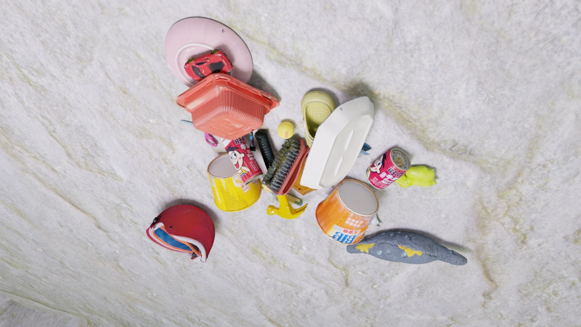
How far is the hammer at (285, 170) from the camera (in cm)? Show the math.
Opposite edges: (291, 136), (290, 218)
Actual size across the line of sight ≈ 21.9 cm
Size in pixels = √((291 - 290)² + (218 - 136)²) = 82 px
Focal length ≈ 420 px
Distance from the camera = focal length · actual size / size in pixels = 420 · 21.9 / 82 = 112.2 cm
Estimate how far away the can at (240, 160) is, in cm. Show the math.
Opposite edges: (223, 138), (248, 183)
Actual size across the line of sight ≈ 12.6 cm
Size in pixels = √((248 - 223)² + (183 - 138)²) = 51 px
Distance from the camera = focal length · actual size / size in pixels = 420 · 12.6 / 51 = 103.8 cm
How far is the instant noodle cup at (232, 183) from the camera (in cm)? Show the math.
Opposite edges: (226, 152), (226, 211)
Actual size across the line of sight ≈ 15.6 cm
Size in pixels = 211 - 152 = 59 px
Distance from the camera = focal length · actual size / size in pixels = 420 · 15.6 / 59 = 111.1 cm
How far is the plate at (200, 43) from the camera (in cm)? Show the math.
Opposite edges: (164, 52), (250, 53)
Actual size across the line of sight ≈ 18.0 cm
Size in pixels = √((250 - 164)² + (53 - 52)²) = 86 px
Distance from the camera = focal length · actual size / size in pixels = 420 · 18.0 / 86 = 87.9 cm
